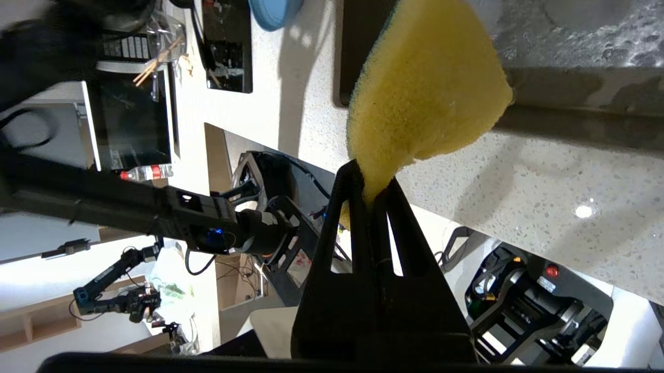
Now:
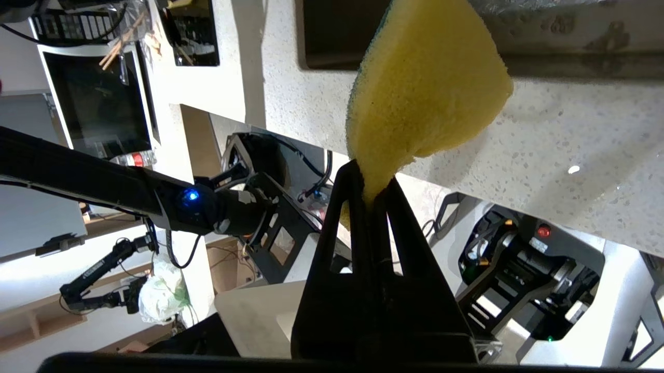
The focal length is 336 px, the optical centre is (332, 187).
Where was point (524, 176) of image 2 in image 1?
[545, 225]
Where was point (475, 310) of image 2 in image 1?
[481, 345]
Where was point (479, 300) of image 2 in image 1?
[485, 336]
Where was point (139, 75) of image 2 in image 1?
[168, 93]
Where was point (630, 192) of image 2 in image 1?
[642, 248]
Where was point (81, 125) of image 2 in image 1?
[107, 134]
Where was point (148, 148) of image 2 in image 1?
[168, 161]
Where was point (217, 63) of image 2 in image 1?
[248, 89]
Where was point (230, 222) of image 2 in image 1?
[252, 242]
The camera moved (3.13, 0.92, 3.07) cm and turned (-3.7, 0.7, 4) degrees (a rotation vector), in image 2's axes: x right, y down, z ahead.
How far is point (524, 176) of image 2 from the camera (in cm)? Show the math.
Same point in image 1: (545, 225)
Lens distortion: small
Corrected for the turn = (545, 225) rotated by (3.7, -0.7, -4) degrees = (540, 188)
Disparity in x = 540 − 524 = 16 px
Pixels from centre = 540 − 332 = 208 px
Depth = (focal length × move right − pixels from centre × move ahead) / disparity = (336 × 3.13 − 208 × 3.07) / 16 = (1051.68 − 638.56) / 16 = 413.12 / 16 = 25.8 cm
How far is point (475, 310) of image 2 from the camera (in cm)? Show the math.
Same point in image 1: (481, 345)
Lens distortion: small
Corrected for the turn = (481, 345) rotated by (3.7, -0.7, -4) degrees = (482, 308)
Disparity in x = 482 − 475 = 7 px, too small to triangulate
Depth by eye ≈ 88.6 cm
